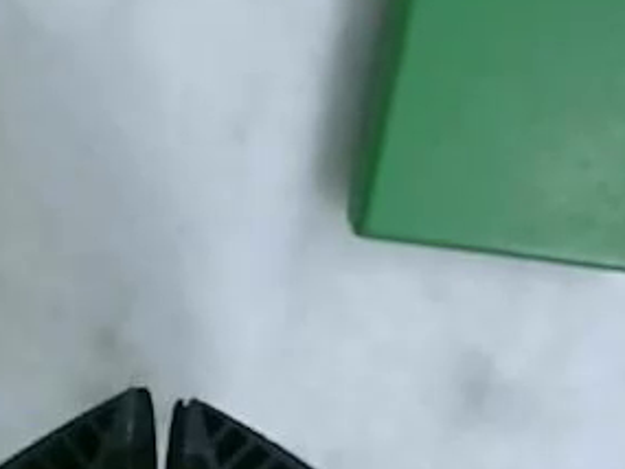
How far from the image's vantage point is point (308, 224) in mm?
119

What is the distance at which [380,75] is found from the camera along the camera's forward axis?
0.106 m

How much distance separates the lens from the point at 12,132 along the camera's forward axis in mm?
112

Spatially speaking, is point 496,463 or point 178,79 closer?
point 178,79

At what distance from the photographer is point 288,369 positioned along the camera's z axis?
12.5 centimetres

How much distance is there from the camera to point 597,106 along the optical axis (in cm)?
10.7

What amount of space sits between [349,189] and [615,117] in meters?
0.029

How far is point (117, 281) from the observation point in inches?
4.68

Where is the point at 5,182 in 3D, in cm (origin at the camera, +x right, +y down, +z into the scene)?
(-3.6, -0.6, 11.4)

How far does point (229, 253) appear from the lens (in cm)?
11.9

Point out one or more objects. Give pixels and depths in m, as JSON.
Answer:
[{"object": "table", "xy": [27, 25], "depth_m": 0.108}, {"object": "green square", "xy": [555, 79], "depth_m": 0.106}]

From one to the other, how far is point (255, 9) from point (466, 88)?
2.5cm

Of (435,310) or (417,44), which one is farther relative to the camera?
(435,310)

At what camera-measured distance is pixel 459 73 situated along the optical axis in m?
0.104

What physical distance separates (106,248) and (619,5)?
0.062m

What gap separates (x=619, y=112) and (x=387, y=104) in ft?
0.078

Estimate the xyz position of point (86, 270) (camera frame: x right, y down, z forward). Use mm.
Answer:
(-27, 4, 118)
